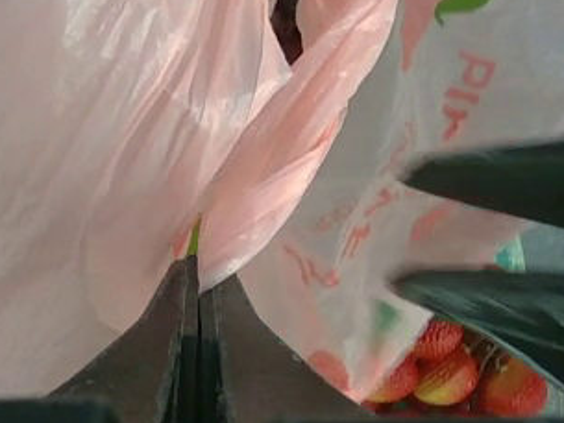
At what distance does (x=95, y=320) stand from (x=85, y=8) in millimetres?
75

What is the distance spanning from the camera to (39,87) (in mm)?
171

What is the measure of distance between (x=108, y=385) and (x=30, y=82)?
11.1 centimetres

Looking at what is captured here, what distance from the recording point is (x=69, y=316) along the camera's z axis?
0.592ft

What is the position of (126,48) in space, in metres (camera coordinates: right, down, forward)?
(-0.035, -0.037, 0.160)

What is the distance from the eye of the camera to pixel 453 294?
18.3 centimetres

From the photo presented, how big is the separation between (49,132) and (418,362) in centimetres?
29.8

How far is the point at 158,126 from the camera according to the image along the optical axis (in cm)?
16.1

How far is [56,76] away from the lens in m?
0.169

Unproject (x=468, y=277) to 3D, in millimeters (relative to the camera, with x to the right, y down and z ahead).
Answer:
(45, 16, 183)

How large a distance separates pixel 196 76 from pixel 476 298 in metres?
0.086

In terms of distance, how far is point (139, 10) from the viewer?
0.158m

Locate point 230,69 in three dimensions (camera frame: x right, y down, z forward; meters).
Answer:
(-0.011, -0.030, 0.154)

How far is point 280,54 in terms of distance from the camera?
0.500 ft

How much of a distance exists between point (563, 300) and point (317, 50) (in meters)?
0.083

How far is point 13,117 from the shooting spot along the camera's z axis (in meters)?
0.177

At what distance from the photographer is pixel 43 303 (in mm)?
184
